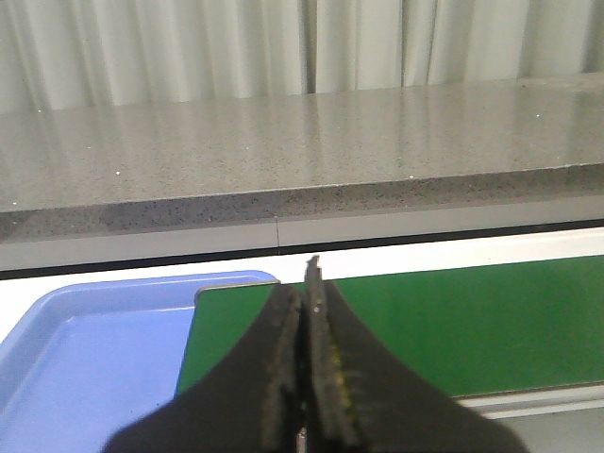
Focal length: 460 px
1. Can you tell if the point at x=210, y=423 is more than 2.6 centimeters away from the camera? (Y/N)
Y
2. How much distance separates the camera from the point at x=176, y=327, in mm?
485 millimeters
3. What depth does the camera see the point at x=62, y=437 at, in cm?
36.8 centimeters
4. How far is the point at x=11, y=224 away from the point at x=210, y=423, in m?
0.614 meters
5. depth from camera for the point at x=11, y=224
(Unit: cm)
57.3 centimeters
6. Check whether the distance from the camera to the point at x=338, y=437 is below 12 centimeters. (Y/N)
Y
